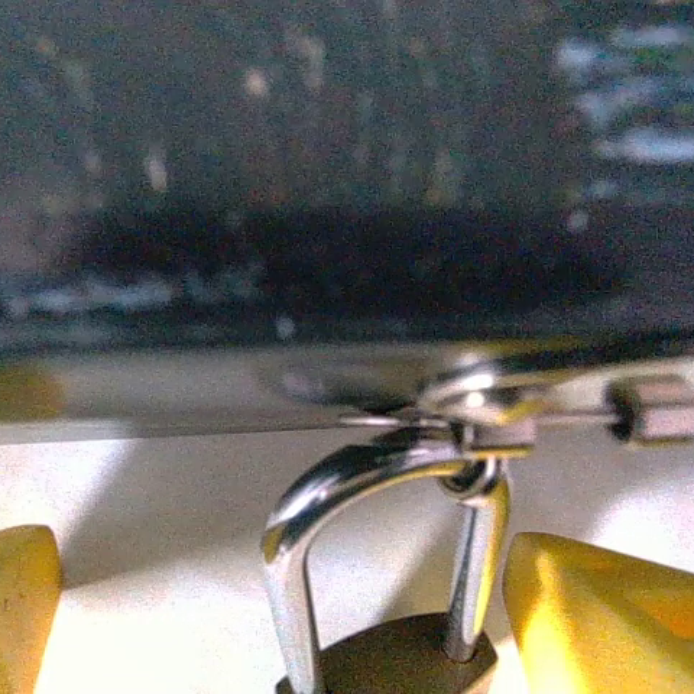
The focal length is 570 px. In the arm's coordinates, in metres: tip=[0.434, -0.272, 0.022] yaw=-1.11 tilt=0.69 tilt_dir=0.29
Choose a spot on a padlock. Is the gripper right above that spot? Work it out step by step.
Padlock: pixel (427, 654)
Going straight down, the gripper lands at: (283, 559)
Error right in the picture ≈ 0.024 m
Error up in the picture ≈ -0.015 m
Picture right, in the arm's axes = (cos(yaw), sin(yaw)) = (cos(-1.11), sin(-1.11)) = (0.445, -0.896)
Picture up, in the arm's axes = (-sin(yaw), cos(yaw)) = (0.896, 0.445)
Move = error right × picture right + error up × picture up = 0.024 × (0.445, -0.896) + (-0.015) × (0.896, 0.445) = (-0.003, -0.028) m
Target = tip + move = (0.434, -0.272) + (-0.003, -0.028) = (0.431, -0.300) m
Length of the move = √((-0.003)² + (-0.028)²) = 0.028 m
Lined up (within 0.02 m)? 0.028 ≥ 0.02, so no
